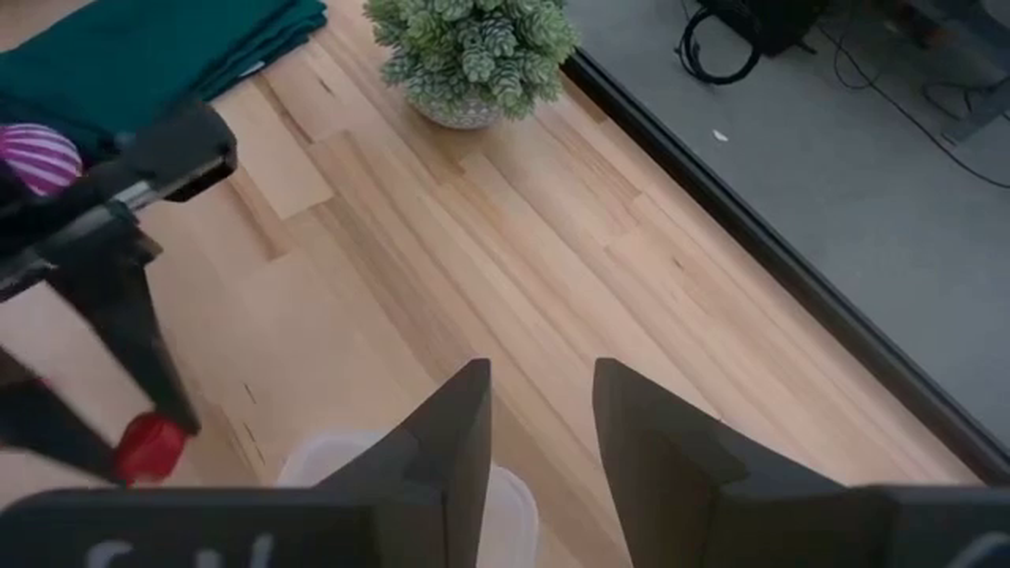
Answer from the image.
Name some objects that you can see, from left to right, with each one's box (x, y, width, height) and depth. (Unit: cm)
1. dark green cloth: [0, 0, 325, 158], 36.4 cm
2. white plastic bowl: [278, 432, 260, 136], 24.5 cm
3. green potted plant: [365, 0, 213, 129], 33.7 cm
4. black cable: [675, 0, 86, 85], 195.7 cm

